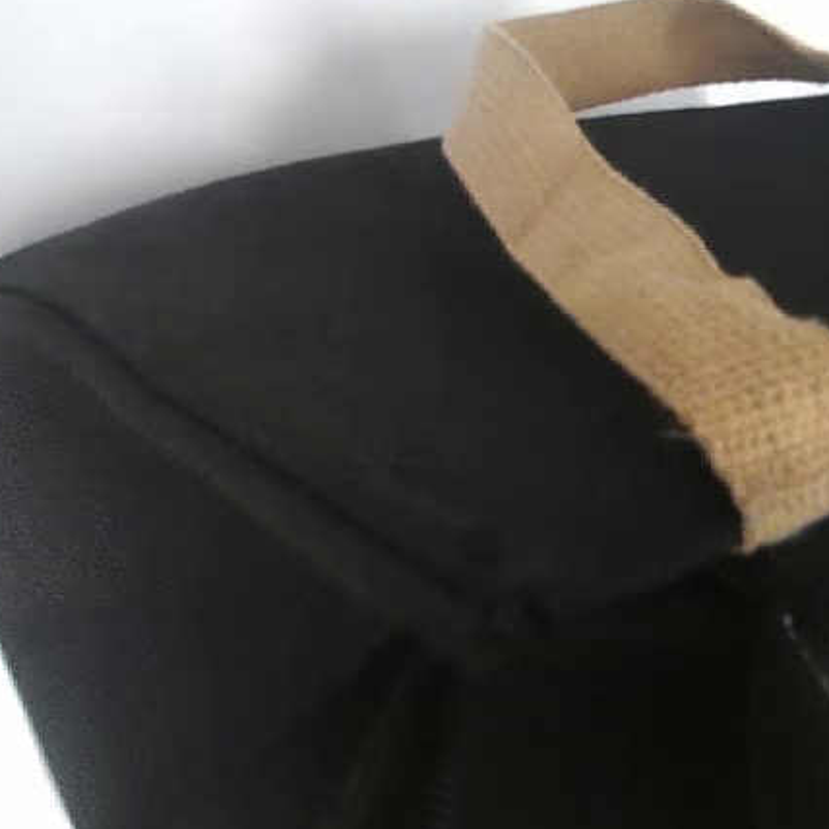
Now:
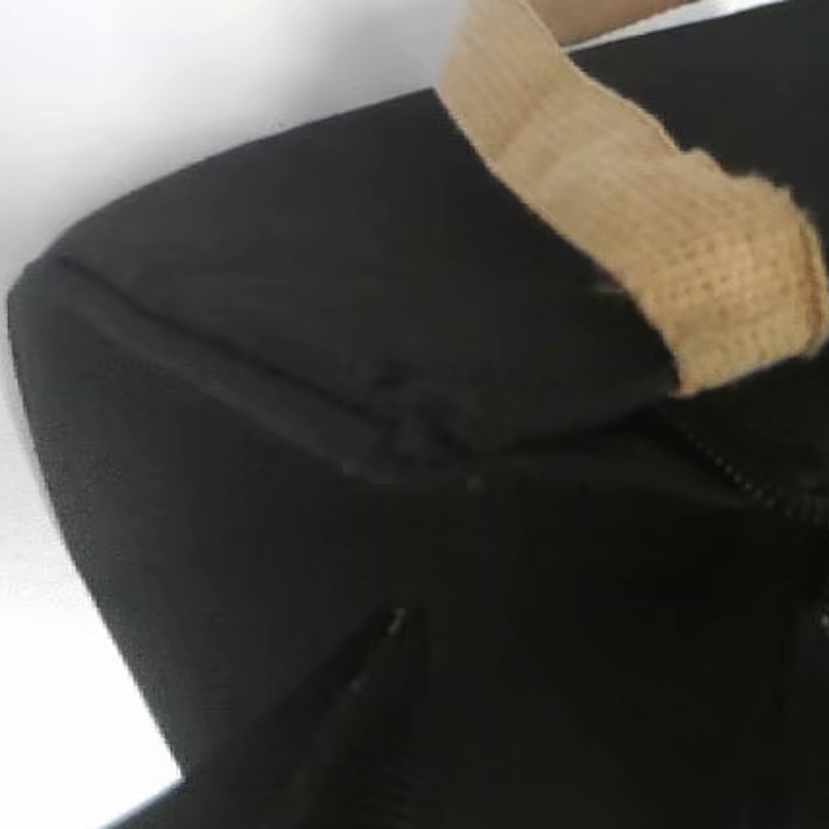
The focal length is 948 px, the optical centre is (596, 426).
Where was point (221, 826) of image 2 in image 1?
on the gripper
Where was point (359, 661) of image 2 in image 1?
on the gripper
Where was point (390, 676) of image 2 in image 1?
on the gripper
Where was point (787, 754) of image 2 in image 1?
on the gripper
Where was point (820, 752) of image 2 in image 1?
on the gripper
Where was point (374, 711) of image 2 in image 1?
on the gripper
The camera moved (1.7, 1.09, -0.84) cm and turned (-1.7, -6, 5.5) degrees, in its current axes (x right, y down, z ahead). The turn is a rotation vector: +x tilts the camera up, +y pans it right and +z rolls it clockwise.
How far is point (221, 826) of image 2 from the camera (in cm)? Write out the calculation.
Match in image 1: it moves with the camera, so can't triangulate
Depth by eye ≈ 7.2 cm
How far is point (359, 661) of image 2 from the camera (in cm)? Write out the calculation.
Match in image 1: it moves with the camera, so can't triangulate
Depth by eye ≈ 9.9 cm
